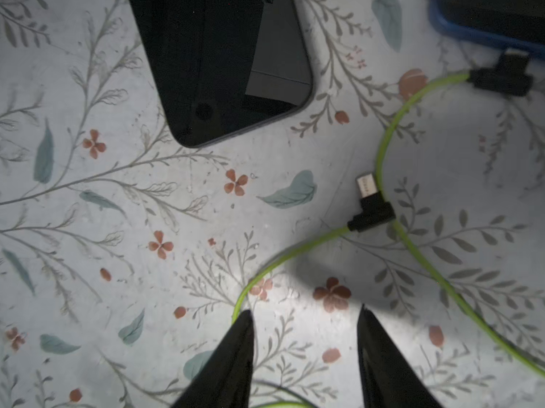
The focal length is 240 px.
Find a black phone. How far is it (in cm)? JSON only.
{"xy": [219, 26], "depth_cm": 10.5}
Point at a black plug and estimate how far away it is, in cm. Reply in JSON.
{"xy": [504, 78], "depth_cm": 8.9}
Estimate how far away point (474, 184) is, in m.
0.099
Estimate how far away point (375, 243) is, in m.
0.109
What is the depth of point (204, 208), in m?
0.123
